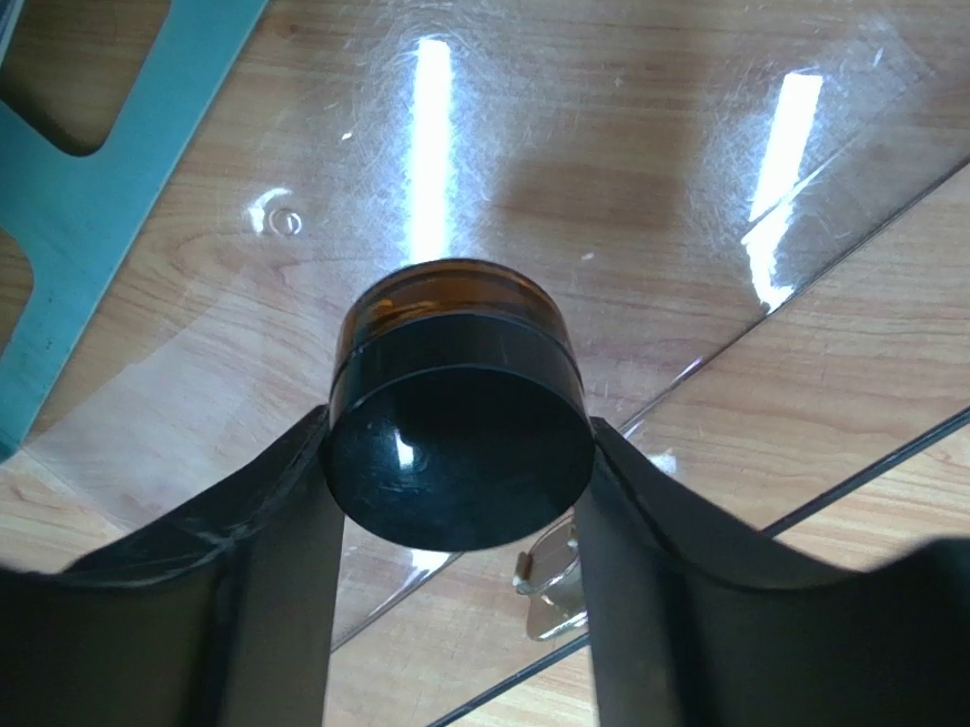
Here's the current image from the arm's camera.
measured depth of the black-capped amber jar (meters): 0.120
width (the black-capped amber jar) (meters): 0.043
